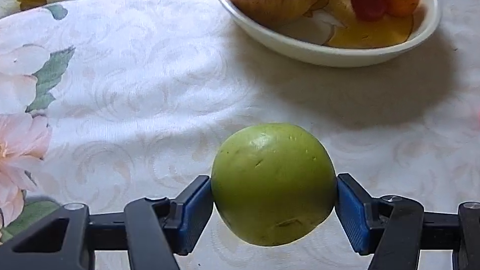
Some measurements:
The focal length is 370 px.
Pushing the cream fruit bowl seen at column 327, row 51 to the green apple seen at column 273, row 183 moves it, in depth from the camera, closer
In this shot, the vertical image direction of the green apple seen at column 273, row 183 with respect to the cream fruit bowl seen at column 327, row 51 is down.
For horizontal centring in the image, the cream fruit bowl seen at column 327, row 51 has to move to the left.
